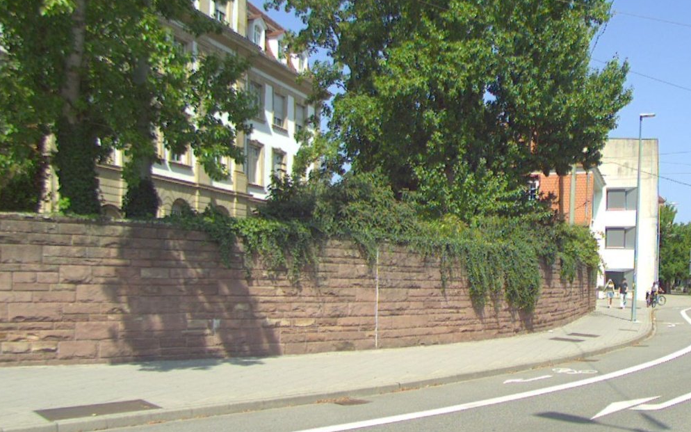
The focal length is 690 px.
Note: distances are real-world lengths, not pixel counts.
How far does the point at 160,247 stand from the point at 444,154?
15532 mm

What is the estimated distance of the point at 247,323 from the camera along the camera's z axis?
1306 centimetres

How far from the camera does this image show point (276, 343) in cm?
1334

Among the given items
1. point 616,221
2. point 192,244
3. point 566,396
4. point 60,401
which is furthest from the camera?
point 616,221

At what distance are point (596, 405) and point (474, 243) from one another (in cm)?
884

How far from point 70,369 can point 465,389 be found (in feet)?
19.9

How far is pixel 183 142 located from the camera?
1288 cm

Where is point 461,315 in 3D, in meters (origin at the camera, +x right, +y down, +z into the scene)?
(2.90, 2.37, 16.91)

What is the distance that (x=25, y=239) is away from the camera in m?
11.3

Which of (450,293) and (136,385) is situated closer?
(136,385)

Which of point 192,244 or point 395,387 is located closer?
point 395,387

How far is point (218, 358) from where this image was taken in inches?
489

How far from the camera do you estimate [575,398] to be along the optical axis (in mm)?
9214

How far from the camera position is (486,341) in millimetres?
16658

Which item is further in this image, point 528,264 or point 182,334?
point 528,264

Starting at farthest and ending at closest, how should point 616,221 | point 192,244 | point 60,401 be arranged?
point 616,221 > point 192,244 > point 60,401

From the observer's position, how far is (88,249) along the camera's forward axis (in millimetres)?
11727

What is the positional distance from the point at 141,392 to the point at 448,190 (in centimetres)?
1781

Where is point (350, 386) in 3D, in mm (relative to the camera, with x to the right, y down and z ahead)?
(82, 2396, 9971)

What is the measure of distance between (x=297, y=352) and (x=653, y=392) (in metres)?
6.73

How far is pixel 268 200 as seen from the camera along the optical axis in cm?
1838

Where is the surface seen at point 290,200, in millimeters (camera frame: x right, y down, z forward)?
(-1273, -346, 16548)

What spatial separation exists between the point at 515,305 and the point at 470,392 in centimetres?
970
